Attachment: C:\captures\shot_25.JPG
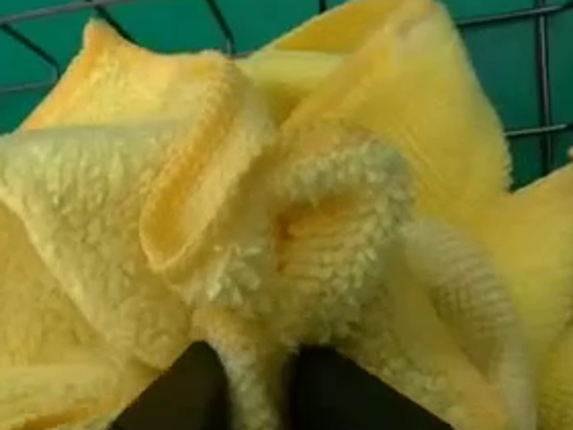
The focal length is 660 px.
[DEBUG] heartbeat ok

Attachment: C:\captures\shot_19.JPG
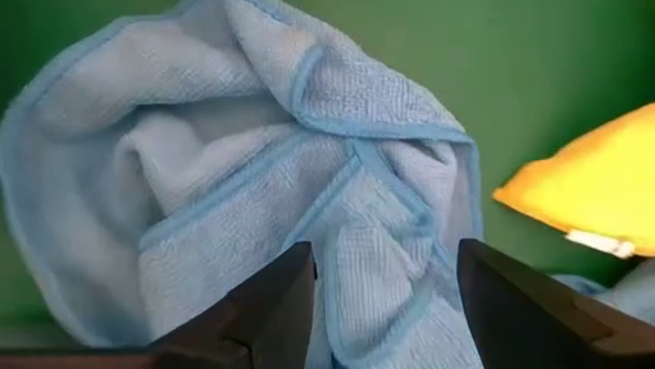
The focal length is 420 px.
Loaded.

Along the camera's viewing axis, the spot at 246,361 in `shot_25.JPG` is 0.09 m out.
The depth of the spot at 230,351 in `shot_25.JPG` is 0.09 m.
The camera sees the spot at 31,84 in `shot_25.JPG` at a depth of 0.19 m.
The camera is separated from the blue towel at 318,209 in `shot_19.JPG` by 0.15 m.
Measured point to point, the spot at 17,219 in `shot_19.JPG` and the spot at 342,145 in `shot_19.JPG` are 0.11 m apart.
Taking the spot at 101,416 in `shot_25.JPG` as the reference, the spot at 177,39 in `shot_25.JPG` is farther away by 0.10 m.
